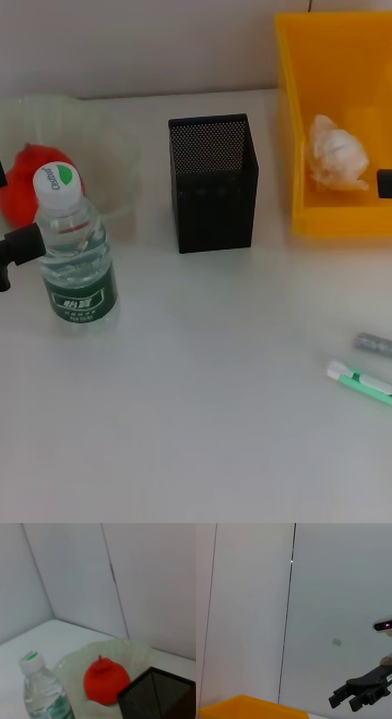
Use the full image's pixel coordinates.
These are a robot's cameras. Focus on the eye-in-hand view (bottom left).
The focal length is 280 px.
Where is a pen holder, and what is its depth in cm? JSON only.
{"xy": [160, 698], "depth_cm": 40.7}
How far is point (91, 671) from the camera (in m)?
0.52
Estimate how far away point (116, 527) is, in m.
0.56
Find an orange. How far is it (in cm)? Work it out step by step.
Location: (105, 680)
Edges: (92, 700), (117, 663)
Apparent size = √((117 - 92)² + (700 - 663)²) = 45 px
Actual size ≈ 8.1 cm
Depth = focal length × actual size / apparent size = 280 × 8.1 / 45 = 50.4 cm
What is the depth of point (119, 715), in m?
0.48
